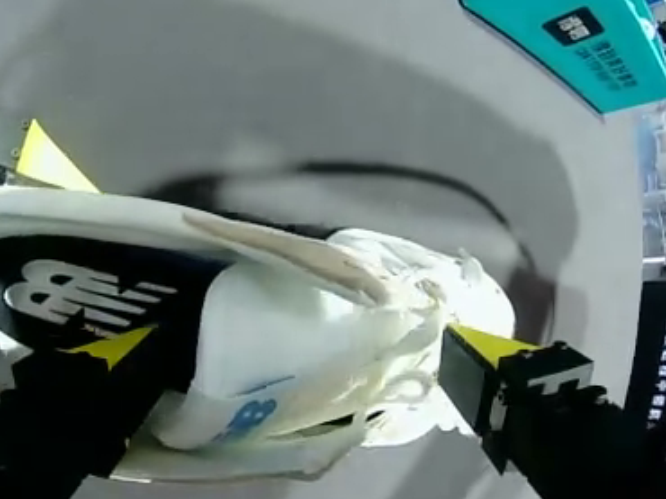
How far is the dark insole at pixel x=81, y=296 from me, looking through this camera? (in cm) Format: JSON
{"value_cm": 10.9}
Find the distance between the point at x=524, y=283 and the camera. (in cm) Format: JSON
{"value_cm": 31.7}
Between the point at x=441, y=154 and the point at x=328, y=15, which is nearer the lens? Format: JSON
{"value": "point at x=328, y=15"}
Which is more close to camera, the point at x=490, y=357 or the point at x=197, y=175? Format: JSON
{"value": "point at x=490, y=357"}
Hey, which is nearer the camera, the point at x=402, y=474 or the point at x=47, y=179? Format: JSON
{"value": "point at x=47, y=179"}
Q: distance between the dark insole at pixel x=81, y=296 and the point at x=197, y=175? (in cm) Format: JSON
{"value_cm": 8.5}
